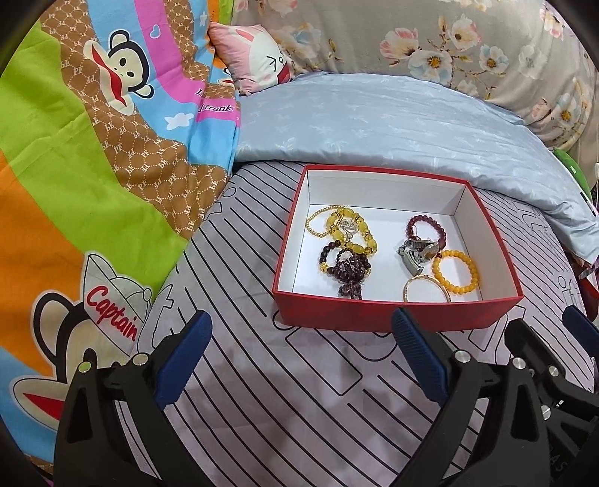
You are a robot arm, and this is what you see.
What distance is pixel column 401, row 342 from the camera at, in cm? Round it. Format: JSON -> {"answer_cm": 10}
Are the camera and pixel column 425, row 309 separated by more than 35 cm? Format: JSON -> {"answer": false}
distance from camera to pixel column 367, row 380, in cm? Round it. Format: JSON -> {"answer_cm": 17}
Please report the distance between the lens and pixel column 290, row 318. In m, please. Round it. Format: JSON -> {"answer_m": 0.19}
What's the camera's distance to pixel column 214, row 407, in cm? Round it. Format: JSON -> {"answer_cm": 16}
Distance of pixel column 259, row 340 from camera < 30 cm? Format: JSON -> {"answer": true}
